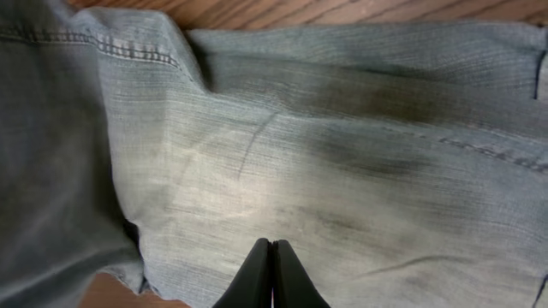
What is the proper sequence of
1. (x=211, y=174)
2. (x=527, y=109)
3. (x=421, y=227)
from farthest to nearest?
(x=211, y=174)
(x=421, y=227)
(x=527, y=109)

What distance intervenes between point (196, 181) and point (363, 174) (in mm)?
116

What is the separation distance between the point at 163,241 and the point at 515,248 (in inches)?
9.46

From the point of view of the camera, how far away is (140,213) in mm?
227

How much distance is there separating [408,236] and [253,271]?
13.7cm

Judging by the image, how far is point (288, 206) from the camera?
0.620ft

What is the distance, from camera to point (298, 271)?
0.068 metres

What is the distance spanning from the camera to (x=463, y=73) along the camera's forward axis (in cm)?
14.2

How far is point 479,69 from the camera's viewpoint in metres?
0.139

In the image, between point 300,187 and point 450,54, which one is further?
point 300,187

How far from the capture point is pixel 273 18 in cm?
16.1

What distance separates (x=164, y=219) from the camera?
224mm

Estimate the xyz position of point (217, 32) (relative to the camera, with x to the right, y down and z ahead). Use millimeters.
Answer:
(-33, -75, 173)

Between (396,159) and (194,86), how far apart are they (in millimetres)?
134

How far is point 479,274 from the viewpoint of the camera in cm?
16.6

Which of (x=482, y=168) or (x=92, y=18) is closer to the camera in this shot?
(x=482, y=168)

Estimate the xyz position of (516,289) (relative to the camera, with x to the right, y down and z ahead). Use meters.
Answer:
(0.145, 0.081, 0.163)
